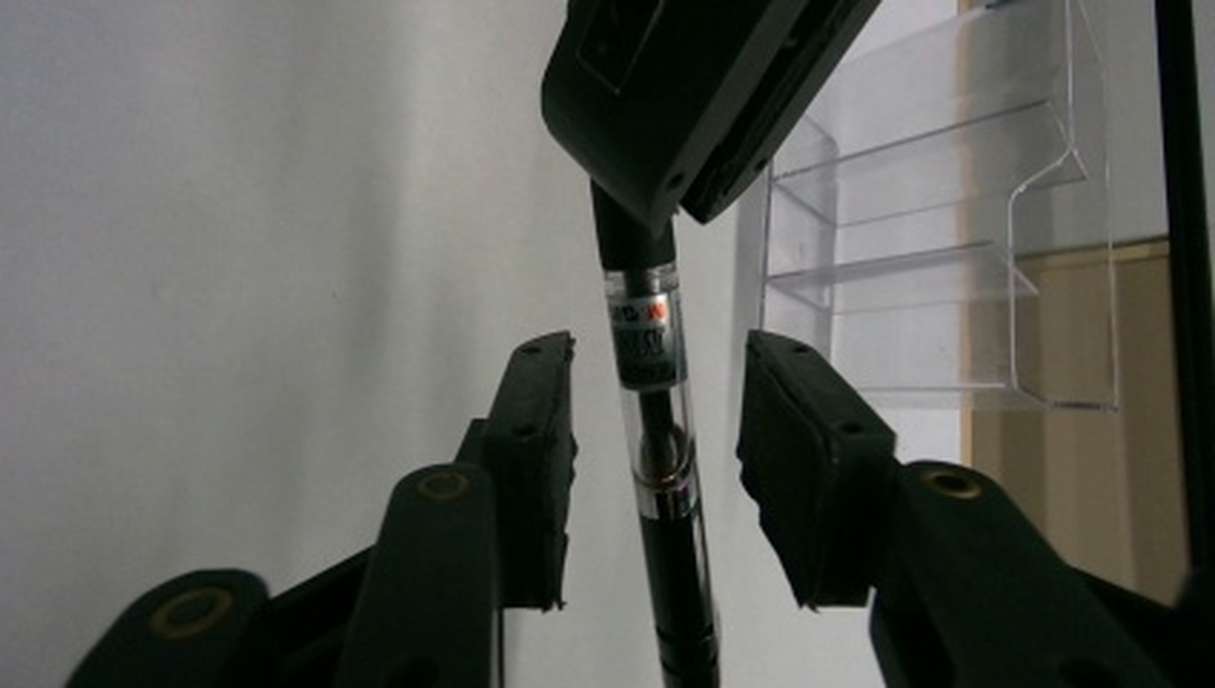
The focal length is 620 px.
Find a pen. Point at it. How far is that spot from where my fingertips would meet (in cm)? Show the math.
Where the fingertips would meet: pixel (655, 391), depth: about 11.2 cm
Pen: pixel (634, 247), depth: about 9.2 cm
Forward = object depth - fingertip depth = 9.2 - 11.2 = -2.0 cm
Right of the fingertips: about -0.5 cm
Down from the fingertips: about -2.3 cm
Distance = sqrt(forward^2 + right^2 + down^2) = sqrt((-2.0)^2 + (-0.5)^2 + (-2.3)^2) = 3.1 cm
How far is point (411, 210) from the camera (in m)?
0.144
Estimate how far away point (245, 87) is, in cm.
12.0
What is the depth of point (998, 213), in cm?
18.3
